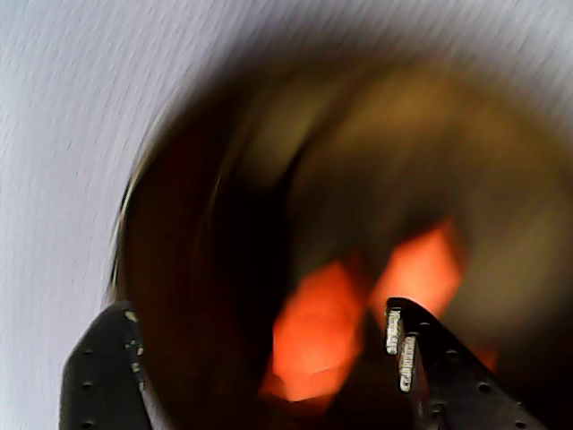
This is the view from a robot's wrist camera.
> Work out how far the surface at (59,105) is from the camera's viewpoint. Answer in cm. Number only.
18.3
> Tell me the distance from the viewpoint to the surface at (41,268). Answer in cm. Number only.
19.8
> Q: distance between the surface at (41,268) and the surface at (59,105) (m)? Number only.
0.078
